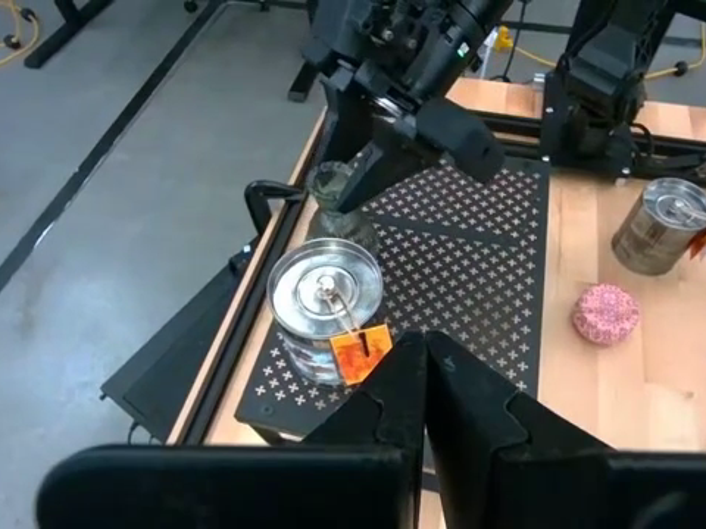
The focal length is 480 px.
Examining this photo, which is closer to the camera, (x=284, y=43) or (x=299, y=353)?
(x=299, y=353)

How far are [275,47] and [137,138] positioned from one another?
0.81 meters

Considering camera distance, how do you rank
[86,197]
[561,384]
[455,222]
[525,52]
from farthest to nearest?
[525,52], [86,197], [561,384], [455,222]

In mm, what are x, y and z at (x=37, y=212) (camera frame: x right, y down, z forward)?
(-1158, -192, 1797)

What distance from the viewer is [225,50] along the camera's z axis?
233.3 cm

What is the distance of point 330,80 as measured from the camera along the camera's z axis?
1.156ft

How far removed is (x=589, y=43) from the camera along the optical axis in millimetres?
527

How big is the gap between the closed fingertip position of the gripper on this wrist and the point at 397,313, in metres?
0.29

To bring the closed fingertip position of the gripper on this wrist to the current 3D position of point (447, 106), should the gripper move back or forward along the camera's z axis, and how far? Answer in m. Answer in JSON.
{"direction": "forward", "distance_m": 0.172}

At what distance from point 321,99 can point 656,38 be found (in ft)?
5.51

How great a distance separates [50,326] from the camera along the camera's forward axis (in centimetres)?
152.0

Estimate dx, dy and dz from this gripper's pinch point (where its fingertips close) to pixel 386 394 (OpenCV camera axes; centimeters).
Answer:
(-1.0, 0.0, -3.6)

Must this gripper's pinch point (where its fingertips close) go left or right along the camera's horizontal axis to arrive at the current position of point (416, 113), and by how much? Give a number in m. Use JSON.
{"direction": "right", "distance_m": 0.027}

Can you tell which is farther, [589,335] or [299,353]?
[589,335]

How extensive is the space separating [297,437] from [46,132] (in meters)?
2.21

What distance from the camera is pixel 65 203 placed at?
181.1 centimetres

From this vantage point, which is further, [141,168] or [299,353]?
[141,168]

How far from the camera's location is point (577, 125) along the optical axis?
2.016ft

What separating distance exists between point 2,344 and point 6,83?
143.3 centimetres

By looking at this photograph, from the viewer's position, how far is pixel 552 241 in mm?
590

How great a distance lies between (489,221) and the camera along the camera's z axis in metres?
0.45

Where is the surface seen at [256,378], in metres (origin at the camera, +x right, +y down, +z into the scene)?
(-0.074, 0.089, 0.374)

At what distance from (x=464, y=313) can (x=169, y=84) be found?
2.21 metres

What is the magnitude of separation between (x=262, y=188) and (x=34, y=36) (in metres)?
2.58

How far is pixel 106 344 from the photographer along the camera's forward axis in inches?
57.96

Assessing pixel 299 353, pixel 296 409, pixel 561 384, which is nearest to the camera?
pixel 299 353

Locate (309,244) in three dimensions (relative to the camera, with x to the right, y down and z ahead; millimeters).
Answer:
(-29, -14, 332)
